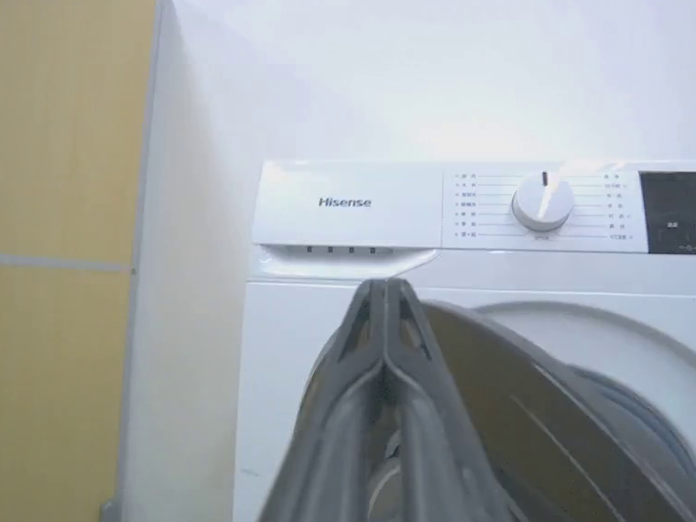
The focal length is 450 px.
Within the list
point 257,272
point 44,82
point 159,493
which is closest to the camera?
point 257,272

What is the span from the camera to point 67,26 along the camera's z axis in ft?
2.845

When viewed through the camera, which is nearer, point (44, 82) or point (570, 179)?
point (570, 179)

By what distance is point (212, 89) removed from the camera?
106.4cm

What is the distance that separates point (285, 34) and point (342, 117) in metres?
0.243

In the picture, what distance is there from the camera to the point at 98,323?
0.983 metres

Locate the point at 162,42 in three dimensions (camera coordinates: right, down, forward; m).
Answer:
(-0.441, -0.521, 1.104)

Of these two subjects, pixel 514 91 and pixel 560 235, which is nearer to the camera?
pixel 560 235

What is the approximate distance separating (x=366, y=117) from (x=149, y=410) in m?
0.818

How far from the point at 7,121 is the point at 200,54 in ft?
1.472

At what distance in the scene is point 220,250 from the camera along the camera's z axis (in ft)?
3.397

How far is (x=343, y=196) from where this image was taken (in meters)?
0.477

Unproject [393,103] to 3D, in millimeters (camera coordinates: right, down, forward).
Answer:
(96, -336, 955)

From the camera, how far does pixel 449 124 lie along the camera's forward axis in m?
0.922

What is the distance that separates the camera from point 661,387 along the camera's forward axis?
385 mm

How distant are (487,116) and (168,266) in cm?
77.7

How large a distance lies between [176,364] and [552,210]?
0.908 metres

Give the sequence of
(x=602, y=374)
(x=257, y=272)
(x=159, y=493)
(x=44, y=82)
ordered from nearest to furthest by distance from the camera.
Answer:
(x=602, y=374) < (x=257, y=272) < (x=44, y=82) < (x=159, y=493)

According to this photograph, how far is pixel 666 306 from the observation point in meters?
0.381

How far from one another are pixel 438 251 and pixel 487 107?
1.936ft

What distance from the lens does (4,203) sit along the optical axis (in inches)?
30.50

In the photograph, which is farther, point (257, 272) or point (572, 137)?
point (572, 137)

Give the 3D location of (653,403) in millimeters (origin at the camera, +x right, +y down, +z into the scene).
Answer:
(284, 134, 386)
